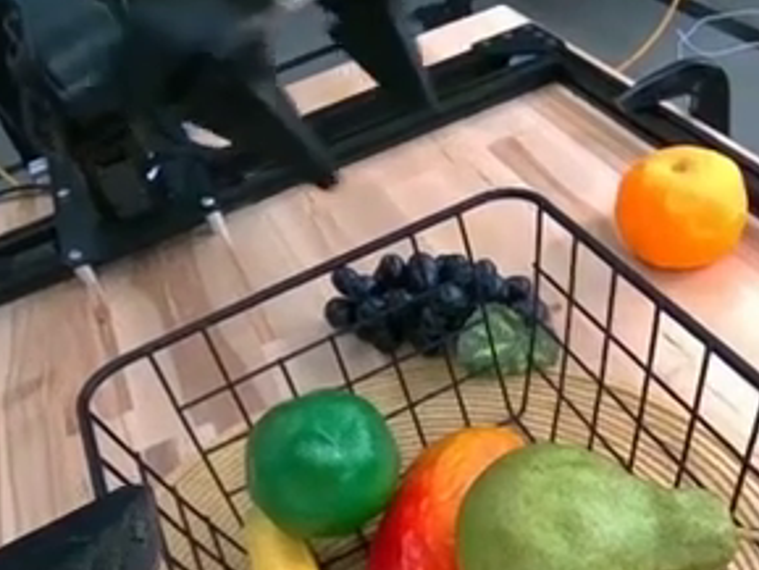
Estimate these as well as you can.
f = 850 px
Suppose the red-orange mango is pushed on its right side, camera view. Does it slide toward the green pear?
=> no
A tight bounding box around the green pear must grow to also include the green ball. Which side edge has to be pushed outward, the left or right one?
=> left
